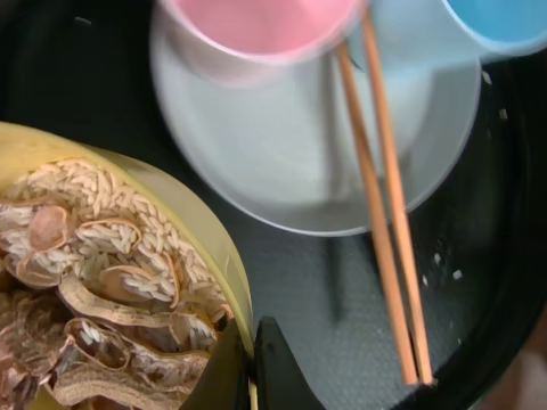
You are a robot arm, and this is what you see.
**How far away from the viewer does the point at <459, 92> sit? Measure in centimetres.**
~22.9 cm.

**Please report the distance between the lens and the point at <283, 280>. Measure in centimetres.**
~22.6 cm.

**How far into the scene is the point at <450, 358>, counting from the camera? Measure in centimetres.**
~26.2 cm.

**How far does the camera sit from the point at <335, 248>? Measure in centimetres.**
~23.4 cm.

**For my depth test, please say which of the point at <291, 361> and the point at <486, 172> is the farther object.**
The point at <486, 172>.

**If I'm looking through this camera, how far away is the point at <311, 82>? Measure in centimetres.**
~21.9 cm.

